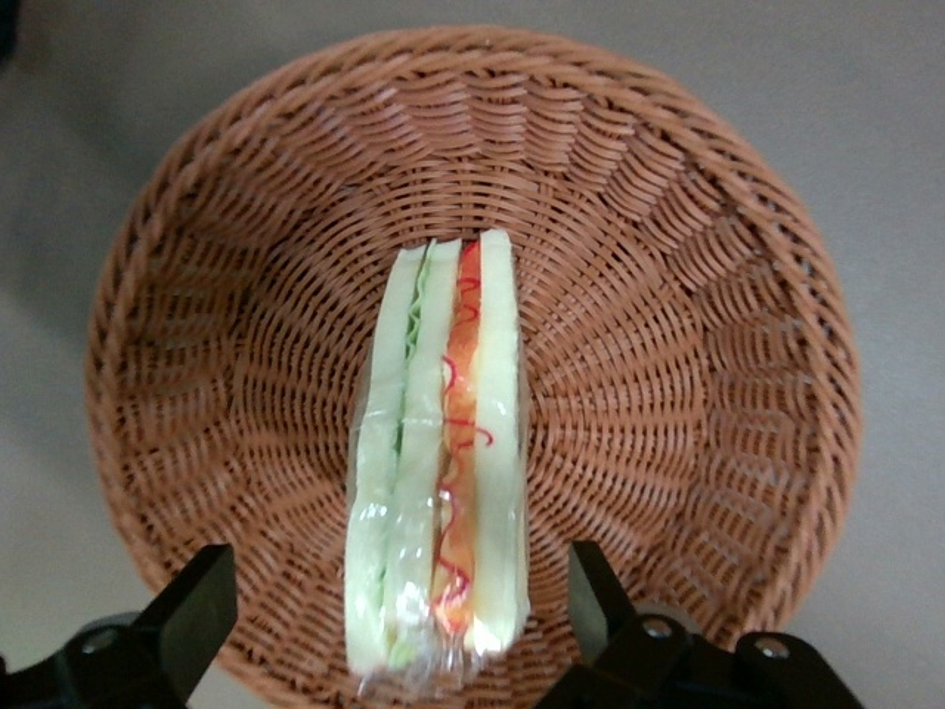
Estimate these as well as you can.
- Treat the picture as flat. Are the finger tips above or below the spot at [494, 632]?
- above
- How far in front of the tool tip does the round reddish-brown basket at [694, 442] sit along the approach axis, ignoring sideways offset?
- 8.9 cm
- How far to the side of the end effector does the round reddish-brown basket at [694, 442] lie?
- right: 10.9 cm
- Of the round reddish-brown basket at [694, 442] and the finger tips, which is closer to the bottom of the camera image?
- the finger tips
